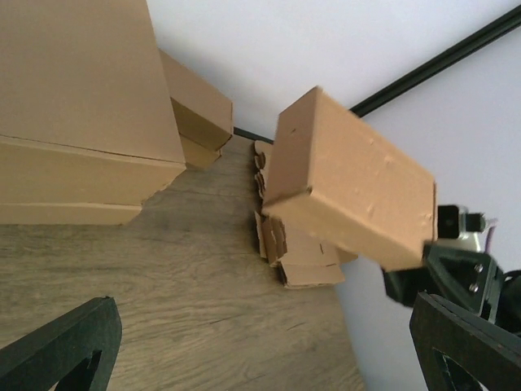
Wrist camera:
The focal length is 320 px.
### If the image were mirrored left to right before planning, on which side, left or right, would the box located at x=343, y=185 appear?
left

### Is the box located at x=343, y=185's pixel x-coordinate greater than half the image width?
yes

